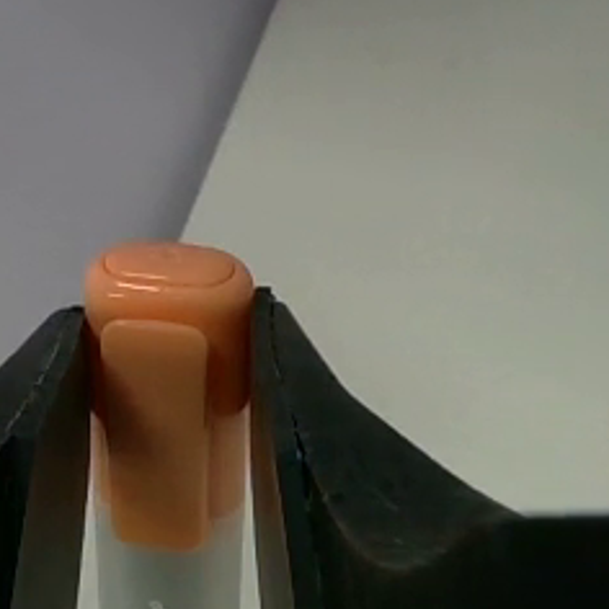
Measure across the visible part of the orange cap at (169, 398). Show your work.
True size ≈ 4.5 cm
Endpoints: (169, 243), (169, 548)
Size in pixels = 548 - 243 = 305 px
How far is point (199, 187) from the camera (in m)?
0.675
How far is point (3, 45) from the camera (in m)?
0.617
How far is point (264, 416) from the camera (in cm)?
10.6
